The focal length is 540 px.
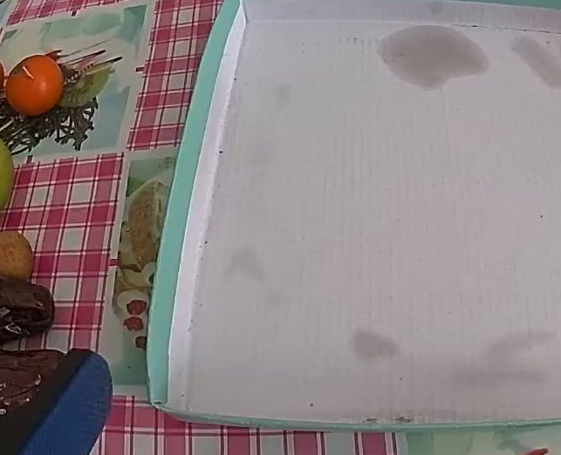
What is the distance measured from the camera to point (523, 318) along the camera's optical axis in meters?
0.206

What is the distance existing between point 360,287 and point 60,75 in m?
0.209

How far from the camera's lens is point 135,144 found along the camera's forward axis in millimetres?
275

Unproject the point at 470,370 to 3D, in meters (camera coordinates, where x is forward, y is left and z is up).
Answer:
(0.200, -0.075, -0.058)

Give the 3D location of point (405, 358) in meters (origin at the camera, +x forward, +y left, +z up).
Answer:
(0.206, -0.049, -0.053)

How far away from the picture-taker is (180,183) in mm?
225

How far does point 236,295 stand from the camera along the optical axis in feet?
0.744

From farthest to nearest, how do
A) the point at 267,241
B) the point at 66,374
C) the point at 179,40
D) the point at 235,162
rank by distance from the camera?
the point at 179,40, the point at 235,162, the point at 267,241, the point at 66,374

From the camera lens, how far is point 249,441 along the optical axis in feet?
0.656

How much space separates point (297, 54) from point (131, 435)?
213 mm

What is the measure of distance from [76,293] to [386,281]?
14.2 cm

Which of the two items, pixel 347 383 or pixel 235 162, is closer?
pixel 347 383

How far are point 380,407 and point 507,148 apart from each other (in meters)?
0.140

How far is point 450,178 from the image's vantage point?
24.1 centimetres

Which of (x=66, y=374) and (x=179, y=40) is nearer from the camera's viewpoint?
(x=66, y=374)

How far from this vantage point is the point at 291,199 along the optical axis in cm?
24.6

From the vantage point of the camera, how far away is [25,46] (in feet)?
1.073

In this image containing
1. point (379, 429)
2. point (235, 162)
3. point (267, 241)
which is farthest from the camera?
point (235, 162)

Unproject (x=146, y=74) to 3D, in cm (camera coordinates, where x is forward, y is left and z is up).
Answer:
(30.2, 8.1, 8.9)

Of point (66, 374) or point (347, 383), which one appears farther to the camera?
point (347, 383)

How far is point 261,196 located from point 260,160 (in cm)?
2.0

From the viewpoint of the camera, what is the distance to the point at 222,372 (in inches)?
8.36

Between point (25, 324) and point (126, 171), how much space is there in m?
0.094
